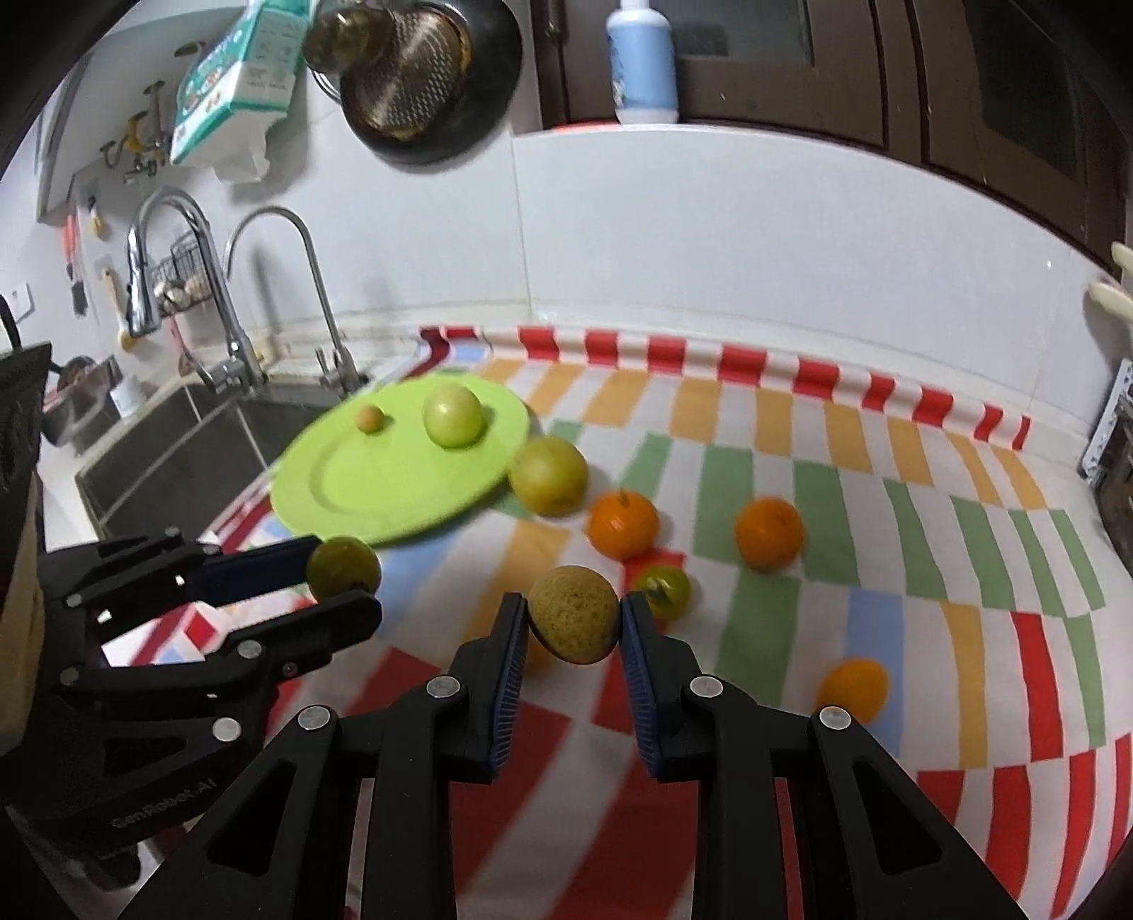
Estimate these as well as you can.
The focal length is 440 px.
Q1. compared to the small yellow speckled fruit at (572, 605), is the lime-green plate at (383, 487) closer to or farther from the camera?
A1. Farther

Q2. Measured against the orange fruit at (769, 525), does the lime-green plate at (383, 487) sit left or right in the frame?
A2. Left

Q3. Seen from the camera, does the large yellow-green round fruit at (549, 474) have to move closer or farther to get over to the small yellow speckled fruit at (572, 605)?
A3. Closer

Q4. The orange fruit at (769, 525): which way does the small yellow speckled fruit at (572, 605) have to move to get there, right or left?
A4. Right

Q5. Horizontal direction for moving the orange fruit at (769, 525) to the large yellow-green round fruit at (549, 474)? (left/right)
A5. Left

Q6. With respect to the camera, is the orange fruit at (769, 525) moved farther or closer when it's brought to the small yellow speckled fruit at (572, 605)?
A6. Closer

Q7. Is the large yellow-green round fruit at (549, 474) too broad to fit between fingers with a 4.7 inches opening? (yes/no)
A7. No

